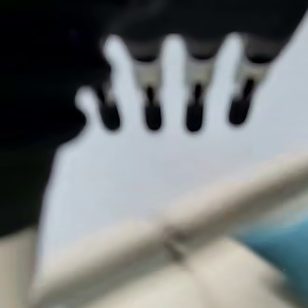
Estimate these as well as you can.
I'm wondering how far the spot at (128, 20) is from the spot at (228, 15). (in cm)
2.3 centimetres
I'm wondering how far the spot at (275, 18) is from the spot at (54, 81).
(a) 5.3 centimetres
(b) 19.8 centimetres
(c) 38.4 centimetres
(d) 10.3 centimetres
a
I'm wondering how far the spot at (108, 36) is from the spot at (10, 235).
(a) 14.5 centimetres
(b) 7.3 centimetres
b
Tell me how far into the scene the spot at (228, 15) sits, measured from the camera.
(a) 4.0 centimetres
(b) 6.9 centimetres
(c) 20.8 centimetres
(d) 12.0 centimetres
b
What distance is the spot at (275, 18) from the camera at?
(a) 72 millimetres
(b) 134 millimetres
a
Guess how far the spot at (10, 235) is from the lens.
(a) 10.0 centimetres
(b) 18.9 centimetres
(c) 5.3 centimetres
a
